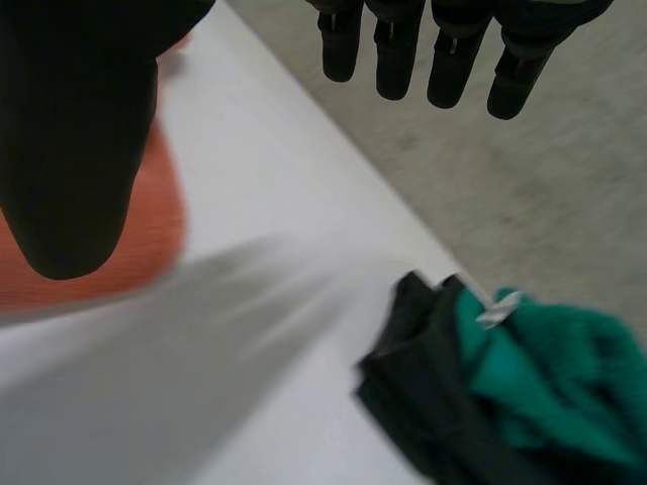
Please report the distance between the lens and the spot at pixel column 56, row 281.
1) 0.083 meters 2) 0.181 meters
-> 2
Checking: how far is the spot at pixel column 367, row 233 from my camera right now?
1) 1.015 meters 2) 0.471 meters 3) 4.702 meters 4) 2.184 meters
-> 2
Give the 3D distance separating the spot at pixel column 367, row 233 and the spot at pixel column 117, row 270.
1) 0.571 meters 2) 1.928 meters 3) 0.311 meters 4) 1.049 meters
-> 3
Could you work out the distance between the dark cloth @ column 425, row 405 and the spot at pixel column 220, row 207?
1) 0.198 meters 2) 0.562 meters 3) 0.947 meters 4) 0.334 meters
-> 1
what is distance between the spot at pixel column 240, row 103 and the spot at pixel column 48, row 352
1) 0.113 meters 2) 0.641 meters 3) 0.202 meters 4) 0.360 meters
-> 4
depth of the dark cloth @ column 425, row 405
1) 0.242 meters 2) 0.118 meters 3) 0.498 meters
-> 1
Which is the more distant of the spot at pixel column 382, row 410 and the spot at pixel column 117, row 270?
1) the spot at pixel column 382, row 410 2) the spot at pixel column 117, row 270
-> 1
